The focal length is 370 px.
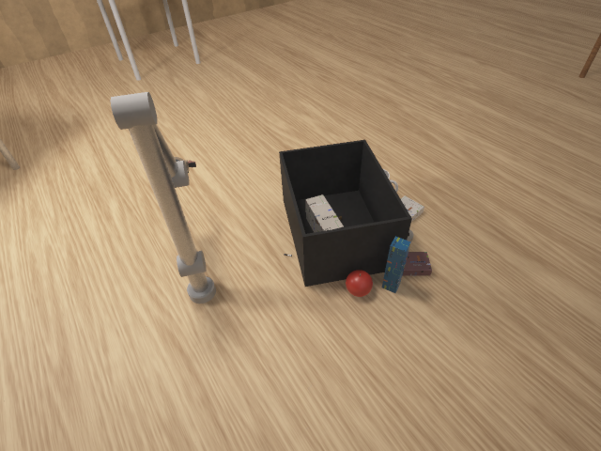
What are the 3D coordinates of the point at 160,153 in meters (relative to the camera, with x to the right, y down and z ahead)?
(-0.289, -0.148, 0.770)

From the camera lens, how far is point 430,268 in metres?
1.124

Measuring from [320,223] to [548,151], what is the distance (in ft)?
3.585

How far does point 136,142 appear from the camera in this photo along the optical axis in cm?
73.5

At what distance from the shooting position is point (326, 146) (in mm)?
1262

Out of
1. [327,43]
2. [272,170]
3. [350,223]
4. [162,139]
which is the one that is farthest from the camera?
[327,43]

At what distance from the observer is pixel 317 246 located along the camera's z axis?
1.008 meters

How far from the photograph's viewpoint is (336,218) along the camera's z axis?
47.08 inches

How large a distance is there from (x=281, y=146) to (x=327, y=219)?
0.602 meters

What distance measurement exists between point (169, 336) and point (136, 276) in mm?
260

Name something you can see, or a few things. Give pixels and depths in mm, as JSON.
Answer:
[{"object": "box", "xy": [321, 214], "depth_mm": 1211}]

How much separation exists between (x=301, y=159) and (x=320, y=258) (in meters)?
0.397

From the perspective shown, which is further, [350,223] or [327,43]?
[327,43]

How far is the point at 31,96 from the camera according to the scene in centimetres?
210.6

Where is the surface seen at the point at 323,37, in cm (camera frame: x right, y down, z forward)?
(16.1, -131.4, 260.8)

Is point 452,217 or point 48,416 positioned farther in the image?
point 452,217

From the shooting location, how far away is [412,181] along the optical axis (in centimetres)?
145.8

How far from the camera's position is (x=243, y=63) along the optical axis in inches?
91.78
